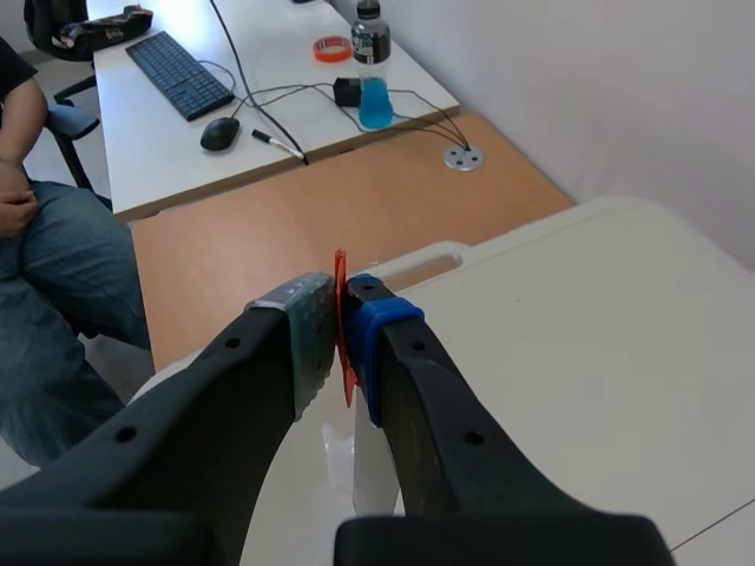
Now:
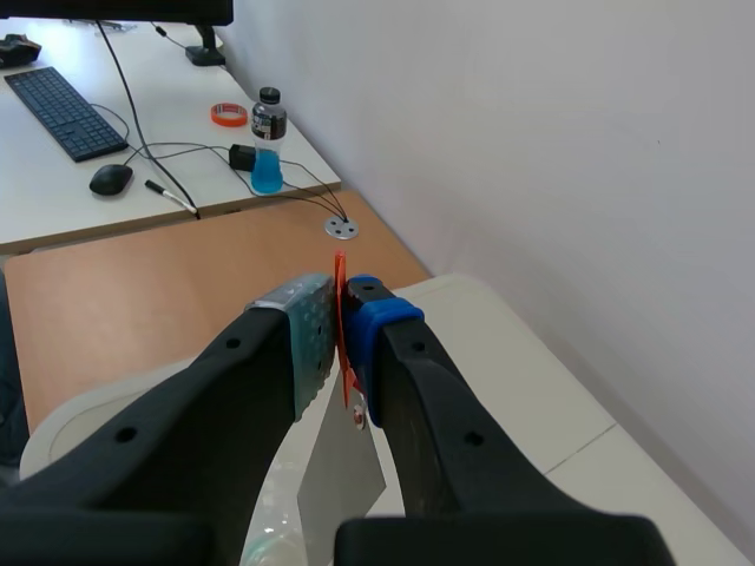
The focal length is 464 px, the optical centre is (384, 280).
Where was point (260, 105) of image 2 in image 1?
[358, 24]
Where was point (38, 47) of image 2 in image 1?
[150, 14]
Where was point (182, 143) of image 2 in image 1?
[286, 86]
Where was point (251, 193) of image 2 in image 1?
[360, 131]
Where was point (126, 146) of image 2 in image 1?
[233, 98]
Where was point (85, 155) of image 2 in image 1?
[196, 112]
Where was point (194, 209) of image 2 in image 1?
[301, 154]
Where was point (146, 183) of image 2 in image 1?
[253, 133]
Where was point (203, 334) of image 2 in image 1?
hidden
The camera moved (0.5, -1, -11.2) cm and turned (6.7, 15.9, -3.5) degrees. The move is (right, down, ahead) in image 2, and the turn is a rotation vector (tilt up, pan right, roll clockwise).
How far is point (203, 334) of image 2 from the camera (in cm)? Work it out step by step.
Same point in image 1: hidden, so can't triangulate
Depth by eye ≈ 74.6 cm
